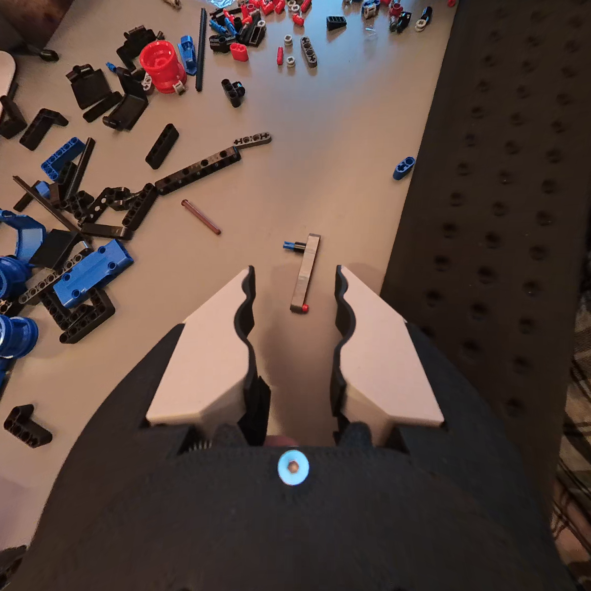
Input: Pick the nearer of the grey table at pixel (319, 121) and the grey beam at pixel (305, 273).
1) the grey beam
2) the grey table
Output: 1
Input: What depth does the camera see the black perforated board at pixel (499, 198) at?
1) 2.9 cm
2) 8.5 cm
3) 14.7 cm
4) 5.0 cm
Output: 3
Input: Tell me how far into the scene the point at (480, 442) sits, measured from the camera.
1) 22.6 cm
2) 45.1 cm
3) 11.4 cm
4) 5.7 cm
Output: 4
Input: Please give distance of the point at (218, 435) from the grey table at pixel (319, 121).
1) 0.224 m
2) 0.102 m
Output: 1
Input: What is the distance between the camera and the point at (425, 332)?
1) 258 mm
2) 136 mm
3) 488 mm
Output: 2
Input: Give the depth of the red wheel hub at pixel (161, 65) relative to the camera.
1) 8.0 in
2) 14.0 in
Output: 1
